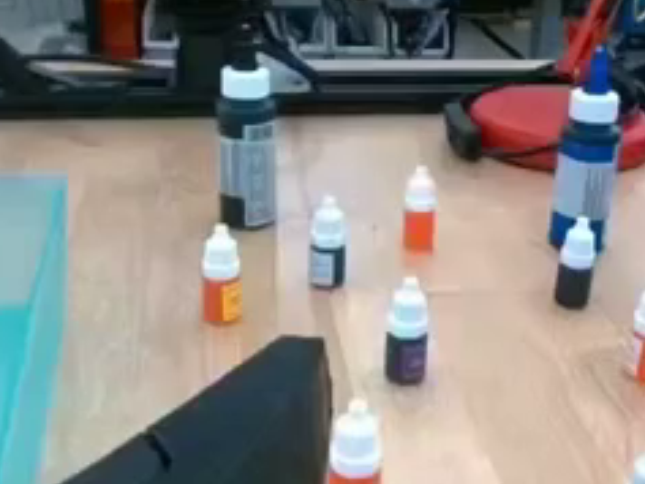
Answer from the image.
> From where this photo was taken, how far away is the point at (545, 80)? Answer in millimeters.
789
> Estimate the distance from the camera to the point at (278, 205). Answer in millimeters.
575
> Which one is deeper in the image, the point at (246, 267) or the point at (180, 390)?
point at (246, 267)
